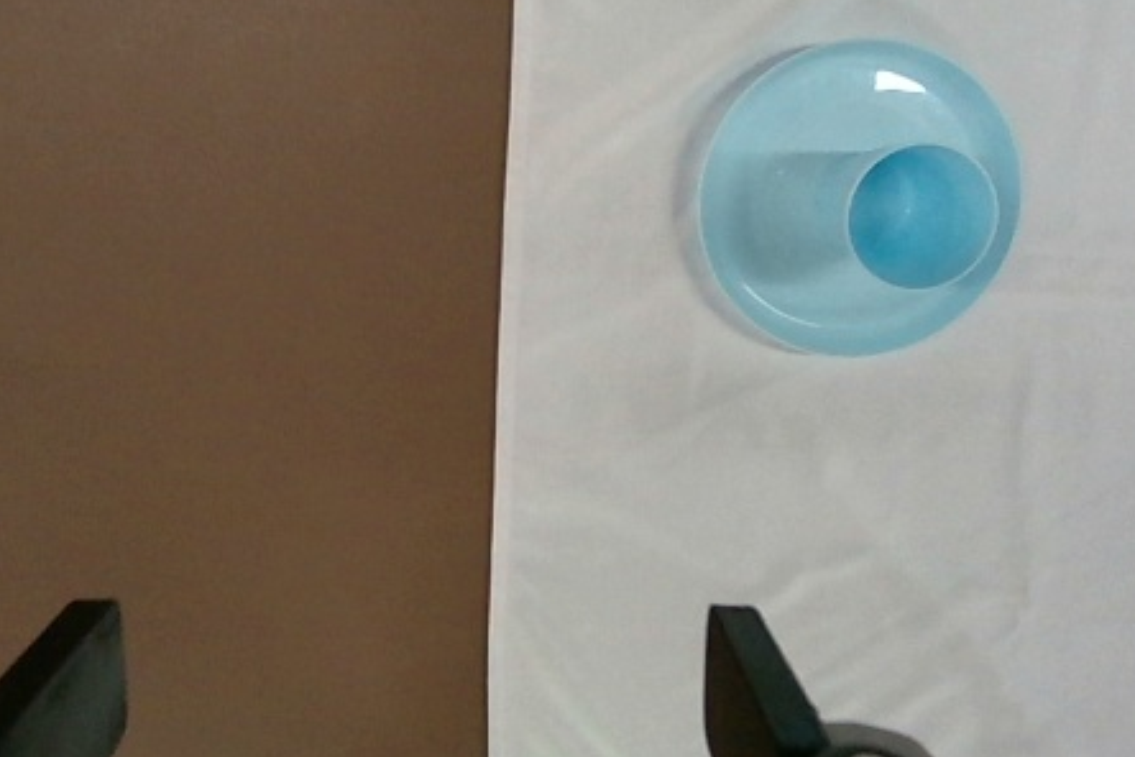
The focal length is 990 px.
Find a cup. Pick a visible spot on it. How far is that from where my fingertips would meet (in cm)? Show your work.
Where the fingertips would meet: pixel (413, 661), depth ≈ 16.4 cm
Cup: pixel (921, 216), depth ≈ 54.4 cm
Ahead = object depth − fingertip depth = 54.4 − 16.4 = 38.0 cm
Right of the fingertips ≈ 25.6 cm
Down from the fingertips ≈ -10.1 cm
Total distance = √(ahead² + right² + down²) = √(38.0² + 25.6² + (-10.1)²) = 46.9 cm
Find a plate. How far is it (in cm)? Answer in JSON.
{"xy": [806, 113], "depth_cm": 57.5}
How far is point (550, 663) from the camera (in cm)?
65.5
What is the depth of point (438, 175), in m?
0.60
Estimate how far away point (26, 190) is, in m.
0.61
